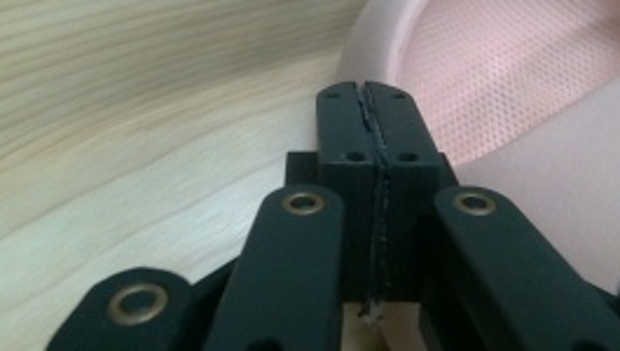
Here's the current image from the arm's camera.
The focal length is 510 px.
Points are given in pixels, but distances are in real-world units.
The spot at pixel (373, 171) and the spot at pixel (197, 59) sit about 0.086 m from each other.
The distance between the lens and the spot at pixel (298, 47) is 0.154 m.
Between the spot at pixel (122, 195) and the spot at pixel (373, 171), the lens is nearest to the spot at pixel (373, 171).
The distance between the camera and the spot at pixel (211, 127) comes out to 0.141 m.
In this image, the depth of the spot at pixel (94, 237) is roughly 0.128 m.
The estimated depth of the spot at pixel (132, 183) from the camera is 0.134 m.
